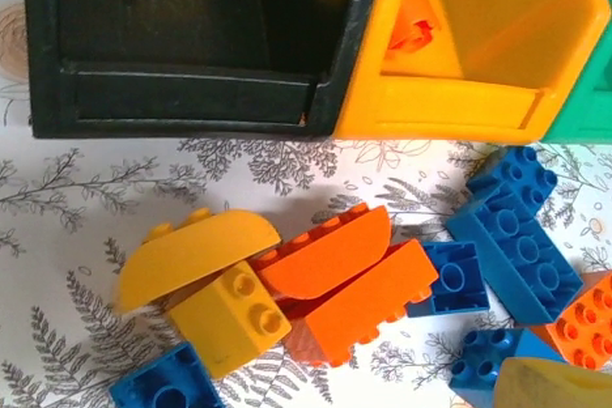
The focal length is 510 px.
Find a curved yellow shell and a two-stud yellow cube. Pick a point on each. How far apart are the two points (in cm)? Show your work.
Curved yellow shell: at (188, 255), depth: about 18.0 cm
Two-stud yellow cube: at (234, 322), depth: about 18.2 cm
Difference in the image plane: about 2.9 cm
Depth difference = 18.2 - 18.0 = 0.2 cm
Straight-line distance = sqrt(difference in the image plane^2 + depth difference^2) = sqrt(2.9^2 + 0.2^2) = 2.9 cm
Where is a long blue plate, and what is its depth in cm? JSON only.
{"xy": [514, 242], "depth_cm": 24.2}
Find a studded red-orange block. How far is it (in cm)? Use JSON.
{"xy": [594, 319], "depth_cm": 24.4}
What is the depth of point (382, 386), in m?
0.224
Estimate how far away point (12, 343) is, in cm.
18.3
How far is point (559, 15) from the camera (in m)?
0.238
